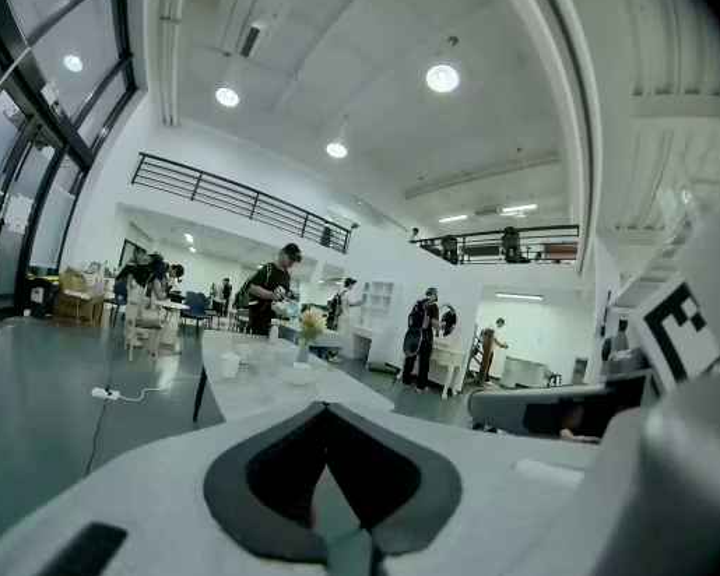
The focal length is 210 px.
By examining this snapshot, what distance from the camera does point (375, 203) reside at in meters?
6.717

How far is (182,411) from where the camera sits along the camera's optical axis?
1141mm

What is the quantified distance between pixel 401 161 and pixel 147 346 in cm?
729.0

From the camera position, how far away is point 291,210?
5.411 metres

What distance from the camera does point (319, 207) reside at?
5.982 meters

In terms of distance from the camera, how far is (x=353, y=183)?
617.6 centimetres

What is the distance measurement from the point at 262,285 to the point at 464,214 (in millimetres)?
7818

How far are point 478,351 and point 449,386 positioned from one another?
170.7 centimetres

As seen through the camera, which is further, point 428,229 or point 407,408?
point 428,229

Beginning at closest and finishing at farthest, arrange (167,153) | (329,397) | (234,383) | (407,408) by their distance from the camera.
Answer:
(234,383), (329,397), (407,408), (167,153)

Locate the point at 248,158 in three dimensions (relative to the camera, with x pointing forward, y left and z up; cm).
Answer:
(448.3, 274.8, 338.9)

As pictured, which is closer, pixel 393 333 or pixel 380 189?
pixel 393 333

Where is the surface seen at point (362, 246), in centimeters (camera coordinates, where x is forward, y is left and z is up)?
(588.3, -8.9, 115.6)

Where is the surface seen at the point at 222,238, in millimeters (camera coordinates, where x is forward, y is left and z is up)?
(4615, 3434, 1316)

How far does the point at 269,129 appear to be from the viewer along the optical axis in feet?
14.415

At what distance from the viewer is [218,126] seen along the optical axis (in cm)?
378.7

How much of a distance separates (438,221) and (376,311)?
16.852 feet

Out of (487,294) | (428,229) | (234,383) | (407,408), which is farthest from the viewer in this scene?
(428,229)

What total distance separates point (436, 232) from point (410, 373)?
19.995ft

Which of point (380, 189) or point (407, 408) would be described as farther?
point (380, 189)

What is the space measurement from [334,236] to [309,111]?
352.1 centimetres

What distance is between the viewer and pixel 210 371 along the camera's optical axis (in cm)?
62.2

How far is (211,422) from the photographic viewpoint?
3.859ft
